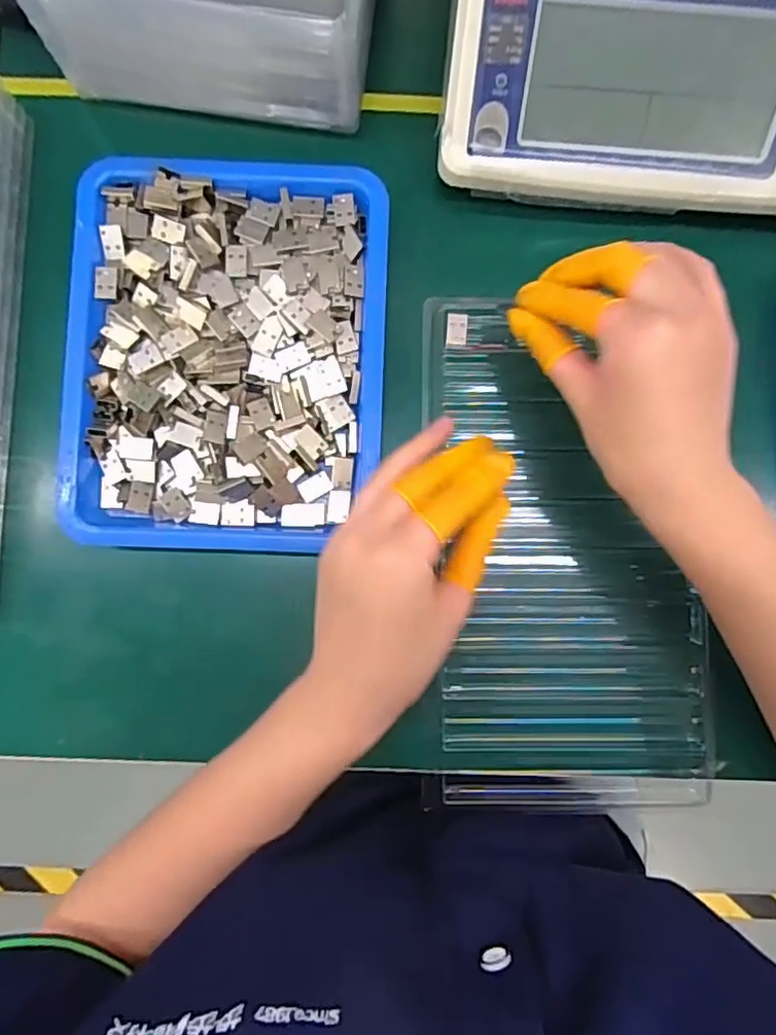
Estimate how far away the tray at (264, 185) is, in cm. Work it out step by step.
Opposite edges: (227, 162), (227, 552)
Actual size ≈ 22.3 cm
Apparent size = 552 - 162 = 390 px
Focal length ≈ 610 px
Depth = focal length * actual size / apparent size = 610 * 22.3 / 390 = 34.9 cm
